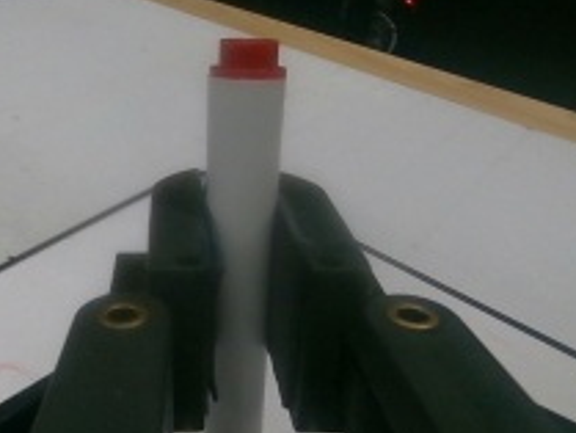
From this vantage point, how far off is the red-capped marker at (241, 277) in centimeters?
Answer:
Roughly 9.4 centimetres from the viewpoint.
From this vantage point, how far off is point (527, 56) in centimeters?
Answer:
Roughly 165.5 centimetres from the viewpoint.
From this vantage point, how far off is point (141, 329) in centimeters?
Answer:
Roughly 6.8 centimetres from the viewpoint.
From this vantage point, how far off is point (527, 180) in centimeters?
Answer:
Roughly 31.7 centimetres from the viewpoint.
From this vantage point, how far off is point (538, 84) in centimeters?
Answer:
Roughly 165.1 centimetres from the viewpoint.
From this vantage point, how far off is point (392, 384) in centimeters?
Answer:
Roughly 6.7 centimetres from the viewpoint.
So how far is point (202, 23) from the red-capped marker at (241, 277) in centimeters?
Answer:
Roughly 39.7 centimetres in a straight line.
